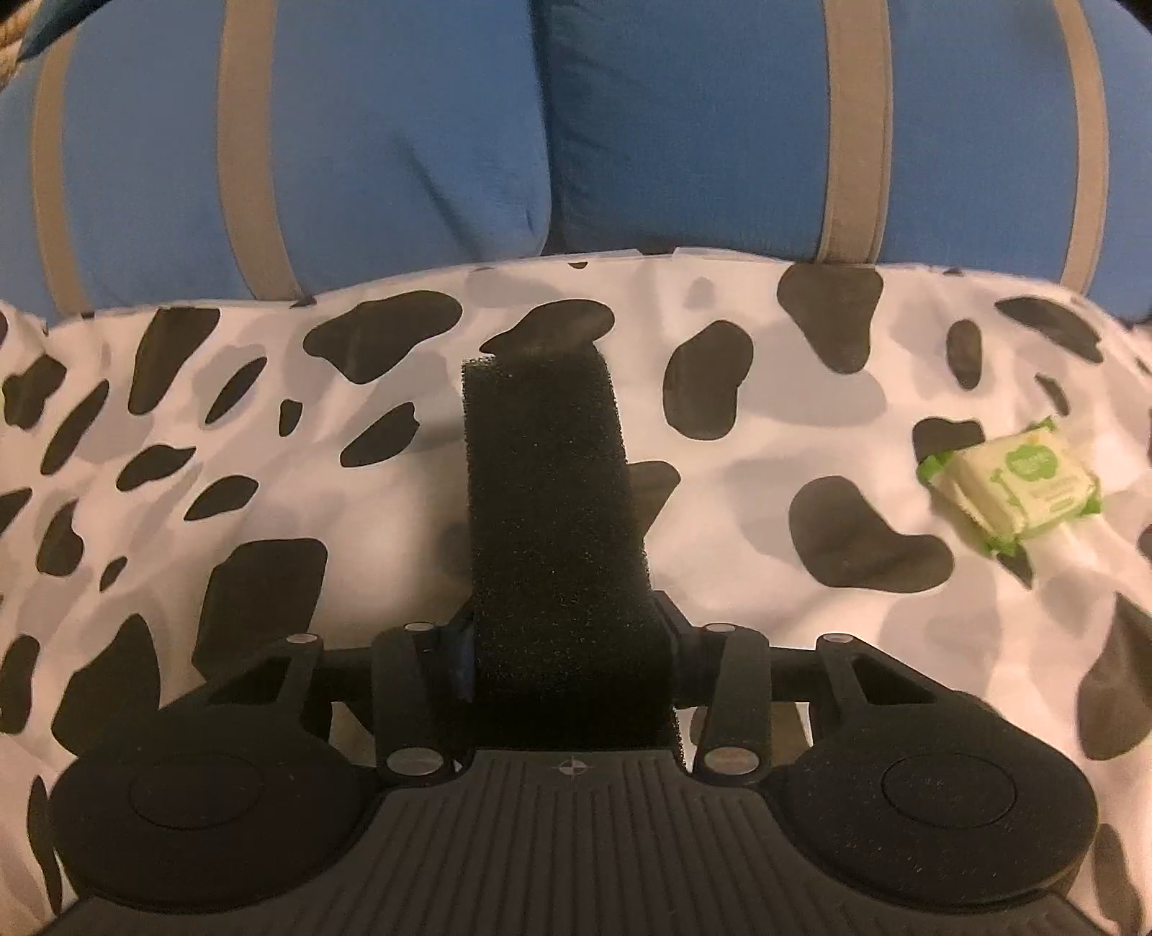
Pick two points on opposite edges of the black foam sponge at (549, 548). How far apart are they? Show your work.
True span ≈ 3.9 cm
Edge pixels: (472, 552), (642, 545)
Span in the image = √((642 − 472)² + (552 − 545)²) = 170 px
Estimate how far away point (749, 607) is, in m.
0.180
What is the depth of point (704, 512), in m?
0.206
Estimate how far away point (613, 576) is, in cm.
11.9
